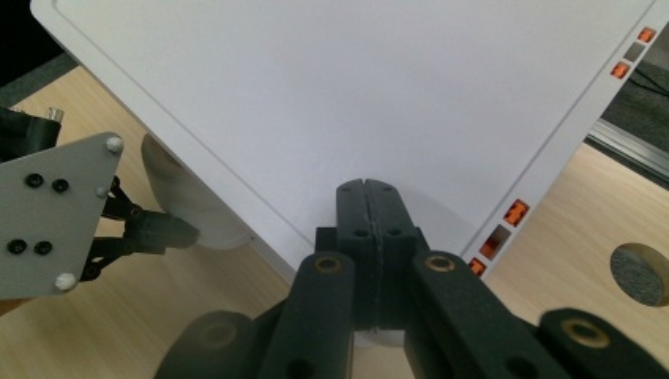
Of the lid @ <355, 87> and the spot at <117, 19>, the more remote from the camera is the spot at <117, 19>.
The image puts the spot at <614, 311> at a depth of 26.2 cm.
The camera is separated from the spot at <428, 19> by 15.8 cm.
In this photo, of the spot at <633, 245> and the spot at <40, 210>, the one closer to the camera is the spot at <40, 210>.
The distance between the lens and the spot at <601, 311> is 26.2 cm.
From the lens, the spot at <24, 322> is about 26.4 cm away.
The 3D distance between the lid @ <355, 87> and the spot at <40, 210> comes to 14.0 cm.
A straight line from the spot at <614, 311> to the spot at <117, 19> would be 37.9 cm long.
